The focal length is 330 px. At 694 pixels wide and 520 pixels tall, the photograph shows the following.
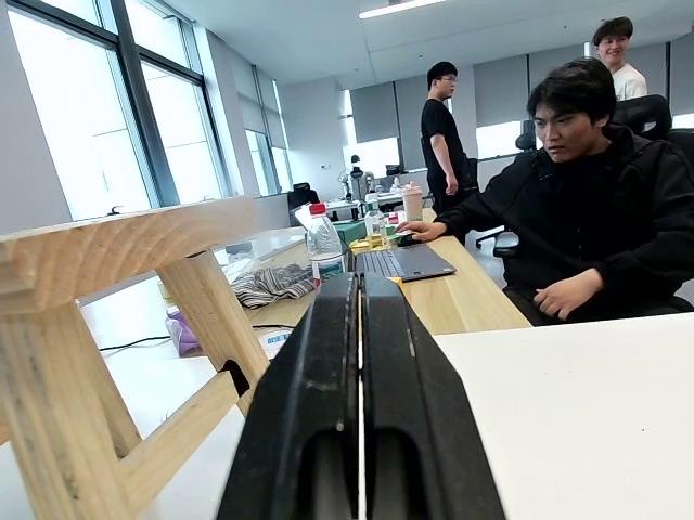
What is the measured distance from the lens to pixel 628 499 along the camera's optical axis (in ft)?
0.726

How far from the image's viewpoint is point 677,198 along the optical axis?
31.23 inches

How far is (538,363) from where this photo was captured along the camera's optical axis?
1.255 ft

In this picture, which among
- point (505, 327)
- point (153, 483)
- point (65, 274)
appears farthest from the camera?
point (505, 327)

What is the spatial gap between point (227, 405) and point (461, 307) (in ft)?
1.533

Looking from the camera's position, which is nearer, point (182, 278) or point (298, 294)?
point (182, 278)

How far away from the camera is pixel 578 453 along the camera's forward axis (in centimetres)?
26.3

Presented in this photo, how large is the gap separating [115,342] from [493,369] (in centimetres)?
73.5

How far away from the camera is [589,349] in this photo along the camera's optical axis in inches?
15.47

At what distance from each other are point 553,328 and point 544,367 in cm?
10.0

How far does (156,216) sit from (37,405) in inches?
3.34

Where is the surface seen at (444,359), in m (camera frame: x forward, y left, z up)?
(0.066, -0.017, -0.018)

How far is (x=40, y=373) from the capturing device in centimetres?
12.1

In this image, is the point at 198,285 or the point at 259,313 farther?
the point at 259,313

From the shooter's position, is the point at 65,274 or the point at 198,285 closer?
the point at 65,274

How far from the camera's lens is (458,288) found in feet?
2.287

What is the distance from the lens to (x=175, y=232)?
6.32 inches

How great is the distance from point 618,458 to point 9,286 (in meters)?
0.373

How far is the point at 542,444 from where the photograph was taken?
27.6cm

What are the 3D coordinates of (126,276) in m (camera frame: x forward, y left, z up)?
(0.134, 0.094, -0.004)

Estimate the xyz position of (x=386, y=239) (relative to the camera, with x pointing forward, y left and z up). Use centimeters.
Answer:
(122.6, -11.2, 10.4)

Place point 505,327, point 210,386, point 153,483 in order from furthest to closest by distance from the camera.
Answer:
point 505,327
point 210,386
point 153,483

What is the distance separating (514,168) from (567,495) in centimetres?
105.1
